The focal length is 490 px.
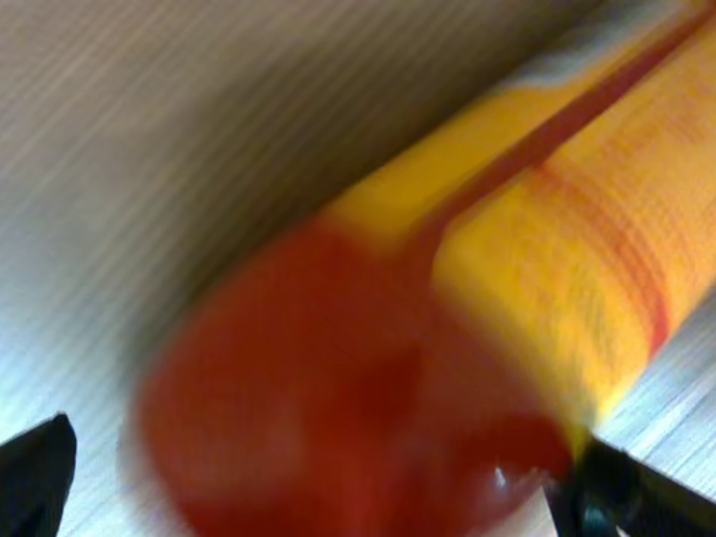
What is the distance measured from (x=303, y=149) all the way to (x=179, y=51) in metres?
0.033

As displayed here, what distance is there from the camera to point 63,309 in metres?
0.101

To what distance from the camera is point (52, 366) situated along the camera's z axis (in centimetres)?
10.3

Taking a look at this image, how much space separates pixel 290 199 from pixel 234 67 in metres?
0.031

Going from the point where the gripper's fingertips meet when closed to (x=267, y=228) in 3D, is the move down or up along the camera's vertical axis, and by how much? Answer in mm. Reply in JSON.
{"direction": "up", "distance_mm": 44}

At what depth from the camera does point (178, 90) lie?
9.9 centimetres

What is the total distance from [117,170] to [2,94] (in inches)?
1.03

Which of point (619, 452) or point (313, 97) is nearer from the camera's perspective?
point (619, 452)

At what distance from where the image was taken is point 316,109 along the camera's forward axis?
4.31 inches

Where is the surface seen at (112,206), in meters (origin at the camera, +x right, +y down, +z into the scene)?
(-0.053, -0.013, 0.099)

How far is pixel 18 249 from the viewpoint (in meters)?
0.096

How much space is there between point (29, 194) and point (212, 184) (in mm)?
38

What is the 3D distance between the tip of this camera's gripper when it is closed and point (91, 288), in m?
0.058

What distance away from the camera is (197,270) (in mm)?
109

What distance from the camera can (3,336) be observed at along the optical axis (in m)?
0.099

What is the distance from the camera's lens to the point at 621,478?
7.6 centimetres

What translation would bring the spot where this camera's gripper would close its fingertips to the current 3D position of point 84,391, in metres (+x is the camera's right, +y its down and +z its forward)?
(-0.054, -0.006, 0.012)

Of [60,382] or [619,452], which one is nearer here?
[619,452]

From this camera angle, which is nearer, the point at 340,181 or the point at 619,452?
the point at 619,452

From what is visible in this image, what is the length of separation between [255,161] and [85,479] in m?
0.087

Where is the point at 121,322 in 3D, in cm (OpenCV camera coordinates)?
(-5.4, 1.3, 10.6)

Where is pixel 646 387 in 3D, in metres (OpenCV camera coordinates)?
(0.087, 0.036, 0.155)

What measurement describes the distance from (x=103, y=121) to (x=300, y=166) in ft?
0.141

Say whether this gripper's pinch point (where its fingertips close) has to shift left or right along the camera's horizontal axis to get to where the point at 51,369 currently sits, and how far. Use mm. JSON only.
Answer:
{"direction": "left", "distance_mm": 60}

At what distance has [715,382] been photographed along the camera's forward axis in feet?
0.534
